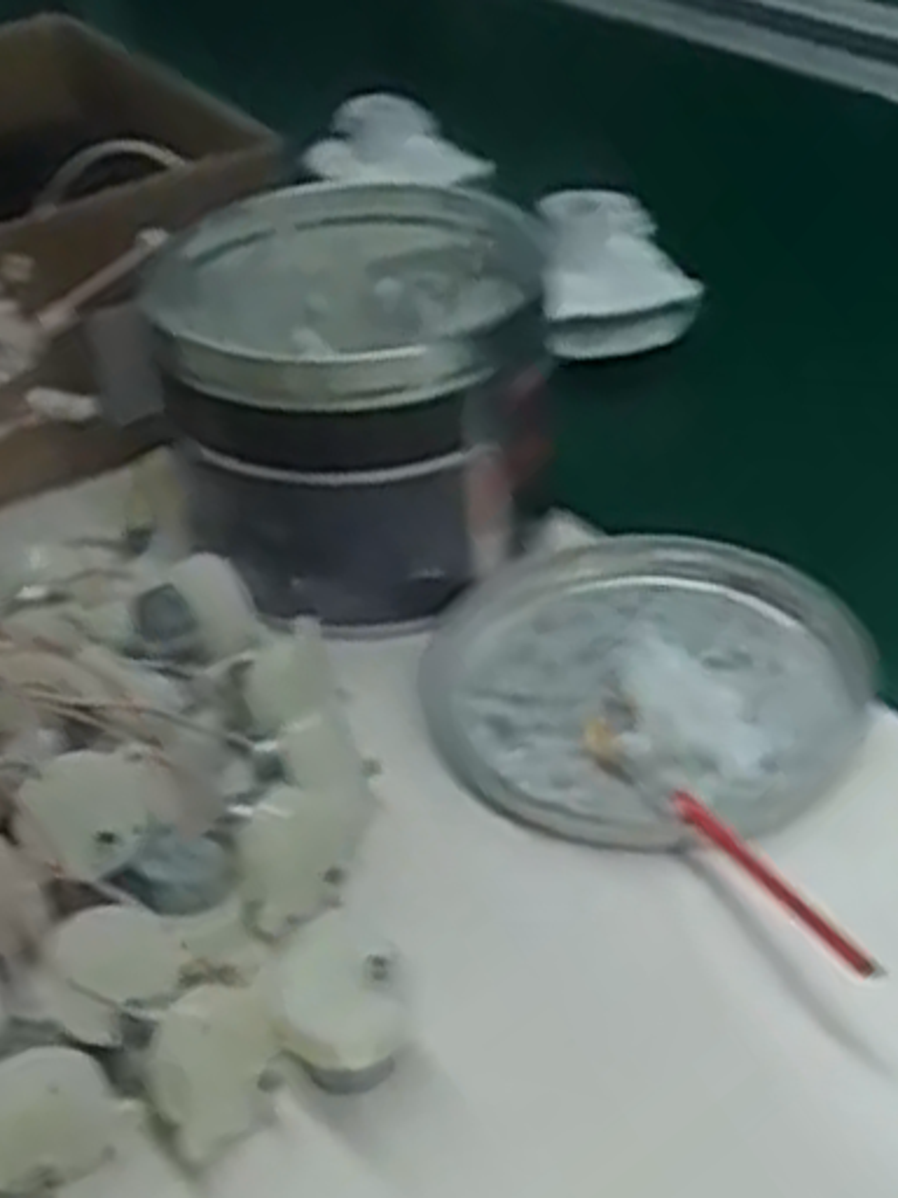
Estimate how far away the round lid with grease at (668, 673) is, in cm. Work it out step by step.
Endpoints: (417, 690), (875, 690)
True span: about 14.3 cm
Apparent span = 875 - 417 = 458 px
Focal length: about 1600 px
Depth = focal length * true span / apparent span = 1600 * 14.3 / 458 = 50.0 cm
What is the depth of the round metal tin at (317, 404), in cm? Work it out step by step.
Endpoints: (340, 183), (340, 628)
True span: about 15.3 cm
Apparent span = 628 - 183 = 445 px
Depth = focal length * true span / apparent span = 1600 * 15.3 / 445 = 55.0 cm
